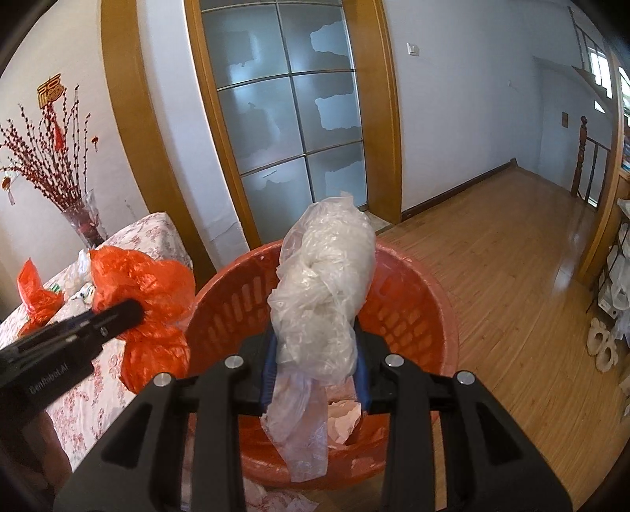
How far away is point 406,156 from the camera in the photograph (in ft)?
4.604

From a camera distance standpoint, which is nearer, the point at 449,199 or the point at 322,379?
the point at 322,379

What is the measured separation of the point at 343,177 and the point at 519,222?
1556 mm

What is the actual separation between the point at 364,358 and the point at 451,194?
224.5 centimetres

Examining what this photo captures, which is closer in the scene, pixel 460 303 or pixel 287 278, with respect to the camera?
pixel 287 278

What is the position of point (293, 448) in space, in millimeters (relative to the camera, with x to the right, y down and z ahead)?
(-10, 96, 94)

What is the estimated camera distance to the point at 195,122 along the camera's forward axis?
2.507ft

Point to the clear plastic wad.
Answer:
(319, 299)

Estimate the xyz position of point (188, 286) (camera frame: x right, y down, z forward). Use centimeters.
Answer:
(-10.8, 2.5, 18.8)

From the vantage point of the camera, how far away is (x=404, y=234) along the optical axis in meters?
1.562

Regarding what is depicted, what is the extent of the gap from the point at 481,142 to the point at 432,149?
0.940 m

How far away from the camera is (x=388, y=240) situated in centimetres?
154.0

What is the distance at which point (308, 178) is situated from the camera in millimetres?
1486

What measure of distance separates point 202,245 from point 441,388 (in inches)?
43.93

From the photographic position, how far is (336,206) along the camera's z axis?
13.5cm

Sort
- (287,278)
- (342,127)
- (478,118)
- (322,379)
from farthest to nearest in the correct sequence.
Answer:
(478,118)
(342,127)
(287,278)
(322,379)

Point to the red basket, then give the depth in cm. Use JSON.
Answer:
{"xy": [425, 311], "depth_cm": 22.4}

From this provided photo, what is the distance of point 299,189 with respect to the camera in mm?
1494

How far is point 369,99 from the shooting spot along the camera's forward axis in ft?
4.101
